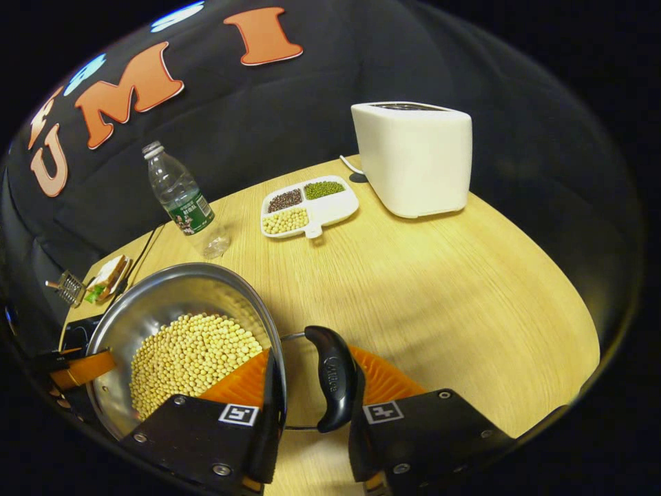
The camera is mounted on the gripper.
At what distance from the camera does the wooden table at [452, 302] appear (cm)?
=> 19.1 centimeters
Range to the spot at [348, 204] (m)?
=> 0.326 meters
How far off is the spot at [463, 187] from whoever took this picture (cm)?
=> 24.3 centimeters
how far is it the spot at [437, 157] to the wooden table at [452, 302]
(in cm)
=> 17.8 centimeters
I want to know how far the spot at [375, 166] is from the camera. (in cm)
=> 29.3 centimeters
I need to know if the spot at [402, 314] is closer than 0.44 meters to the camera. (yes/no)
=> yes
